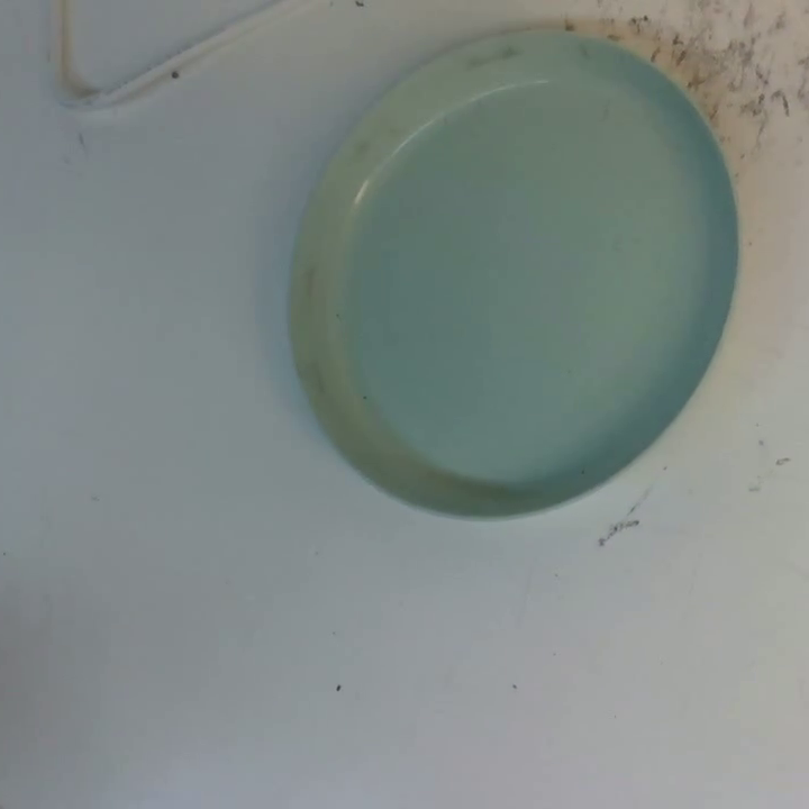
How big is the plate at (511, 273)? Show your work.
Real size ~ 19.0 cm
Opposite edges: (360, 470), (668, 78)
Size in pixels = sqrt((668 - 360)**2 + (470 - 78)**2) = 499 px
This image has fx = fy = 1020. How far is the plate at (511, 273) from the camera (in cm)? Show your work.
Distance from the camera = focal length * real size / size in pixels = 1020 * 19.0 / 499 = 38.8 cm
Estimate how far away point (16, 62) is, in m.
0.544
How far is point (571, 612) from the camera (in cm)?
37.0
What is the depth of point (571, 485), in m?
0.370
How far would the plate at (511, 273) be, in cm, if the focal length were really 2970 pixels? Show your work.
Distance from the camera = focal length * real size / size in pixels = 2970 * 19.0 / 499 = 113.1 cm
